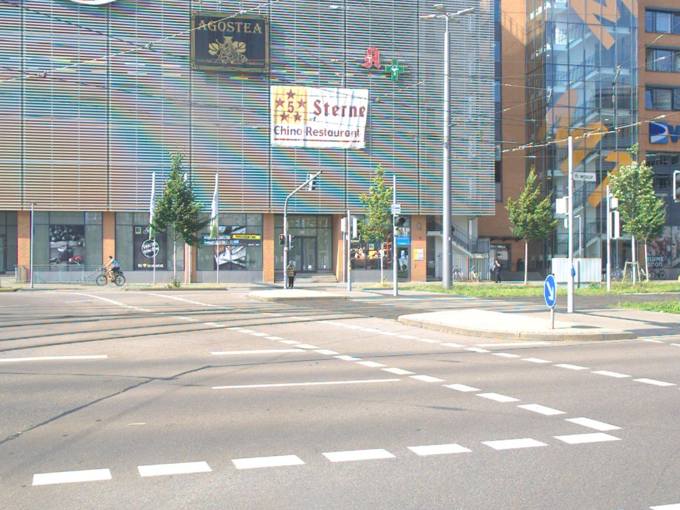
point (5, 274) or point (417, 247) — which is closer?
point (5, 274)

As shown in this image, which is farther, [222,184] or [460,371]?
[222,184]

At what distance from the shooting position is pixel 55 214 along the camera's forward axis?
5087 centimetres

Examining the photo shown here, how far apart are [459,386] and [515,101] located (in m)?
57.5

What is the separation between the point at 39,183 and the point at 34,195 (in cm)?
85

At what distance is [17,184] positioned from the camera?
49779mm

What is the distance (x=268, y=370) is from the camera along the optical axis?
1000 centimetres

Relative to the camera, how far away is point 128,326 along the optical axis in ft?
53.5

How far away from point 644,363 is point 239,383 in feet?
18.9

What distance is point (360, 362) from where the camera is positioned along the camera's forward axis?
10657 mm

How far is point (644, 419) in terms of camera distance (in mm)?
7219

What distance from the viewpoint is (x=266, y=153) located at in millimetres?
53087

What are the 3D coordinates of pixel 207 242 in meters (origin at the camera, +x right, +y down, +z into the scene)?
(-9.14, -0.79, 52.80)

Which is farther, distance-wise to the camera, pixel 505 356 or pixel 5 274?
pixel 5 274

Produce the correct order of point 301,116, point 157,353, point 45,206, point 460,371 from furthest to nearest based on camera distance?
1. point 301,116
2. point 45,206
3. point 157,353
4. point 460,371

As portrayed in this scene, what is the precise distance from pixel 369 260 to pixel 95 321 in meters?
38.1

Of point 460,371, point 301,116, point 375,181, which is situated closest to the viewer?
point 460,371

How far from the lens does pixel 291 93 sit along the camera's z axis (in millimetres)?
53378

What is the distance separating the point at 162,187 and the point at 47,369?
42.9 meters

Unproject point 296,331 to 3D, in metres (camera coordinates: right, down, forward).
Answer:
(-0.84, 1.40, 14.85)

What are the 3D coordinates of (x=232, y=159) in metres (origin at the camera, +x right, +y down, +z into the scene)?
(-7.38, -6.23, 52.57)

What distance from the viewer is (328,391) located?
840 centimetres

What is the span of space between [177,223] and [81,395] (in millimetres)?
36625
